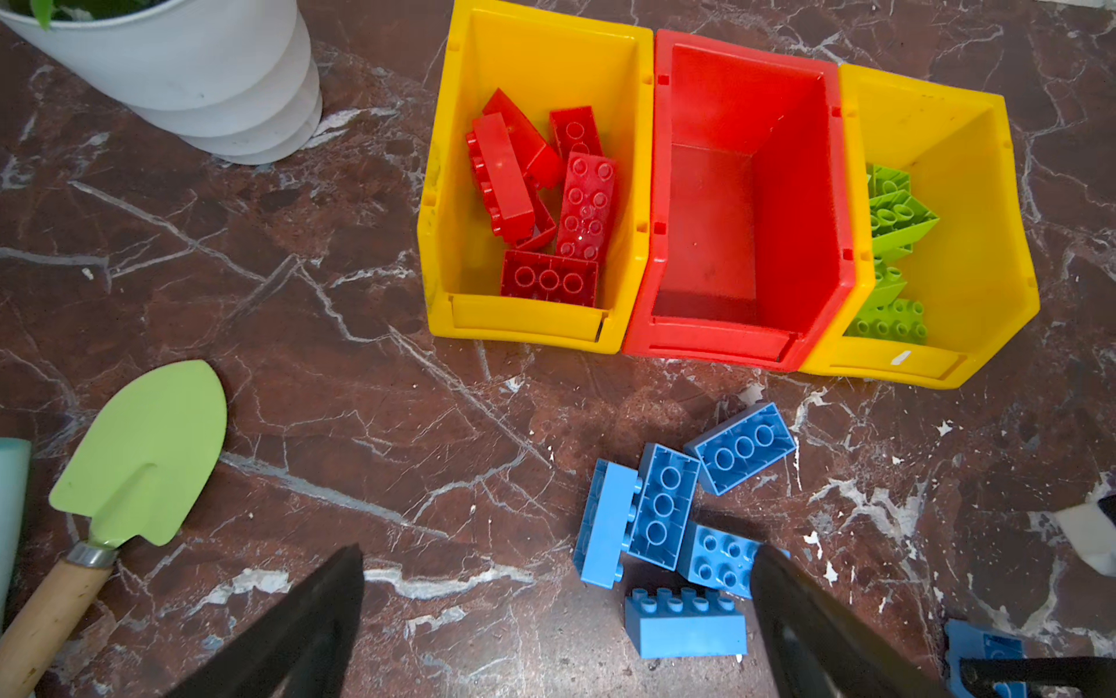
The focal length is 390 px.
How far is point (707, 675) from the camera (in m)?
0.25
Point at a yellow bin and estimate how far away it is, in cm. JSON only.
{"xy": [560, 61], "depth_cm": 25.2}
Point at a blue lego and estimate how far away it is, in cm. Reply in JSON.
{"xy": [691, 626], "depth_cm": 22.4}
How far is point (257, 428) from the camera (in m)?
0.25
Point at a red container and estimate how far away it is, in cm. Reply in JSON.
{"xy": [750, 277], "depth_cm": 30.2}
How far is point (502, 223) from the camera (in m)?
0.23
